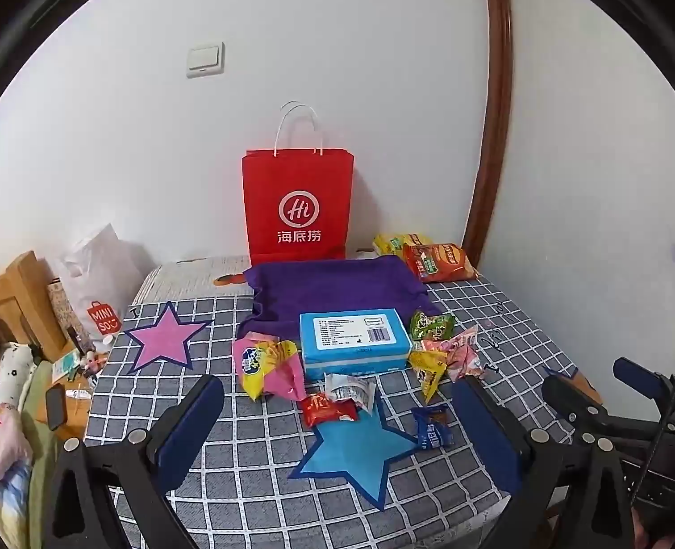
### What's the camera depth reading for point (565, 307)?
0.53 m

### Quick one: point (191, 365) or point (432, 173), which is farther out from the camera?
point (432, 173)

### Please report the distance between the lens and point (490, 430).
0.07 m

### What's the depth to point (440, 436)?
0.28 m

